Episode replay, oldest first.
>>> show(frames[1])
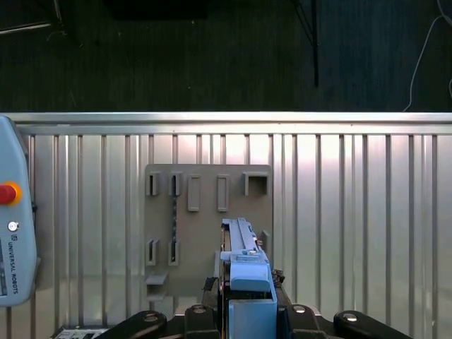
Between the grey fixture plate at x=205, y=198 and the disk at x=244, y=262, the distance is 318 mm.
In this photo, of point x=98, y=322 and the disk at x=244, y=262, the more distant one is point x=98, y=322.
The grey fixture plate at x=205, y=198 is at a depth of 452 mm.
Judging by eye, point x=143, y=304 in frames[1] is 461 mm from the camera.
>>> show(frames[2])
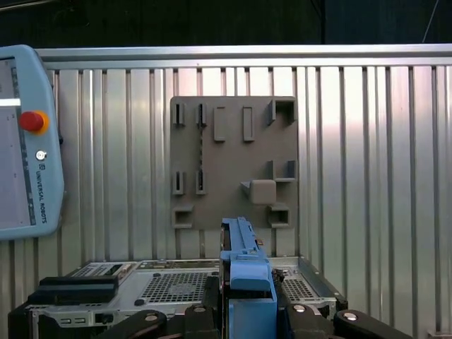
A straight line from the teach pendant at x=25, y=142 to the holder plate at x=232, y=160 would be 321 mm long.
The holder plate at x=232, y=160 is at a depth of 453 mm.
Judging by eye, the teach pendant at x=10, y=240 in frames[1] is 419 mm from the camera.
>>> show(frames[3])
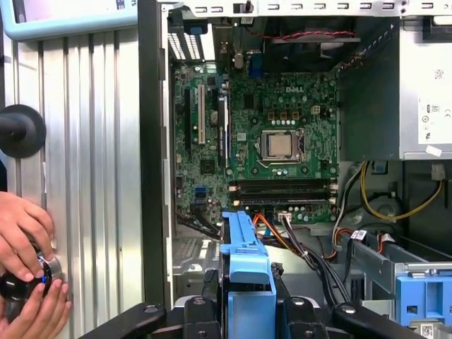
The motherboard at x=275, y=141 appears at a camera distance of 415 mm.
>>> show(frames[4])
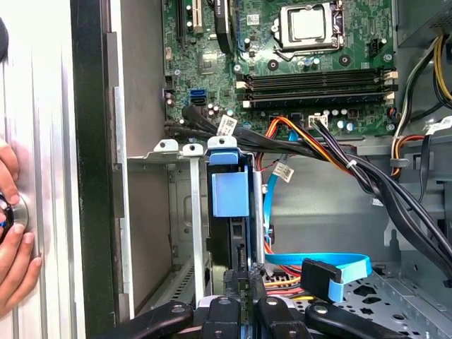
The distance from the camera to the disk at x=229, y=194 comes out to 166 mm.
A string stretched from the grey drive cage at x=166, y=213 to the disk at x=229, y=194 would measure 161 mm.
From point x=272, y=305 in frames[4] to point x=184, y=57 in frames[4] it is 276 mm.
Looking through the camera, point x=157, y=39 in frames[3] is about 263 mm away.
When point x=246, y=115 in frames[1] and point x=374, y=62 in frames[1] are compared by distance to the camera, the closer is point x=246, y=115 in frames[1].
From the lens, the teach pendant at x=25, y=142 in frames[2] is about 423 mm away.
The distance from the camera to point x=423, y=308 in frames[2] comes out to 467 mm.
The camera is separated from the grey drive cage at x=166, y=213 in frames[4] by 309 mm.
